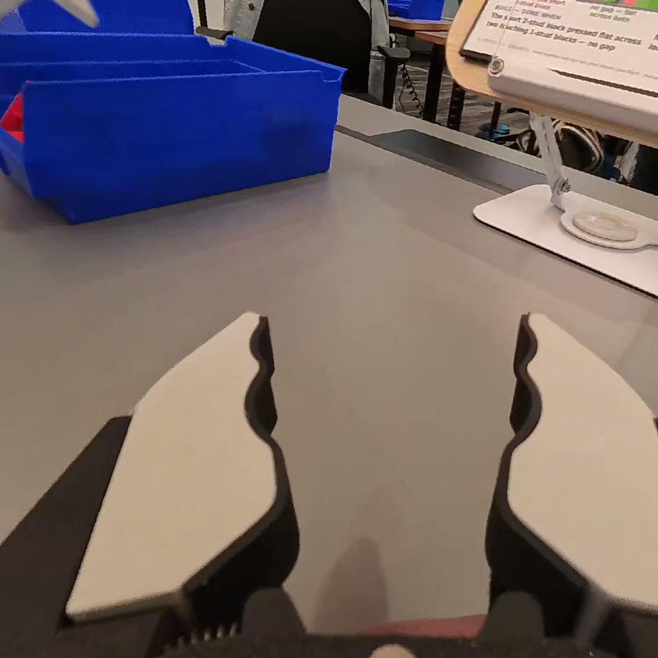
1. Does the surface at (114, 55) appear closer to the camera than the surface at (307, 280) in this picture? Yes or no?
no
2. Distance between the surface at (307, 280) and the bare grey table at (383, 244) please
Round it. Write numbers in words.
nine centimetres
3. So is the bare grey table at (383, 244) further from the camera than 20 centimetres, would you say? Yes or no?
yes
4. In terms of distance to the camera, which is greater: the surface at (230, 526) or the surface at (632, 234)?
the surface at (632, 234)
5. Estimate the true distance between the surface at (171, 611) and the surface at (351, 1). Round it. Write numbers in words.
one hundred ninety-seven centimetres
